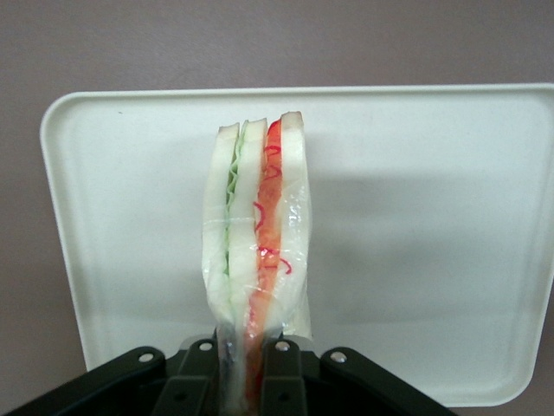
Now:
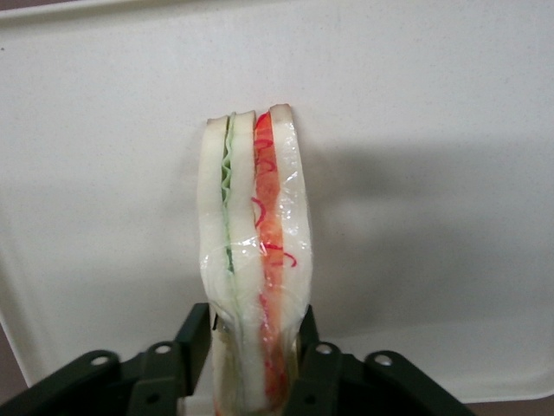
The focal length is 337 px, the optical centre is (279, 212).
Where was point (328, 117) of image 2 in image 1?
[357, 183]
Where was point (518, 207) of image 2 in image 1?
[487, 259]
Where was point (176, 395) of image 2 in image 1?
on the gripper
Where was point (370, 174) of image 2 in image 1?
[382, 227]
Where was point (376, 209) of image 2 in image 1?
[384, 252]
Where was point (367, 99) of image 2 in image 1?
[386, 173]
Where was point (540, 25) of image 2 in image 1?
[506, 138]
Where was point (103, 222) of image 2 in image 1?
[173, 245]
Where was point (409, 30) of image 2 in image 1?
[419, 130]
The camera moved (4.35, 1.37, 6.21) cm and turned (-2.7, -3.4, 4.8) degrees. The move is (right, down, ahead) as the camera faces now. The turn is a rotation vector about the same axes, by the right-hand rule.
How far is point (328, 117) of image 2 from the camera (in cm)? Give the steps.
Match in image 1: (357, 183)
Lens distortion: small
Corrected for the turn = (357, 183) rotated by (2.7, 3.4, -4.8) degrees = (375, 159)
Disparity in x = 375 - 328 = 47 px
Pixels from centre = 375 - 279 = 96 px
Depth = (focal length * move right - pixels from centre * move ahead) / disparity = (337 * 4.35 - 96 * 6.21) / 47 = (1465.95 - 596.16) / 47 = 869.79 / 47 = 18.5 cm
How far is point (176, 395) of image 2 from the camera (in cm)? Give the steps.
Match in image 1: it moves with the camera, so can't triangulate
Depth ≈ 8.7 cm
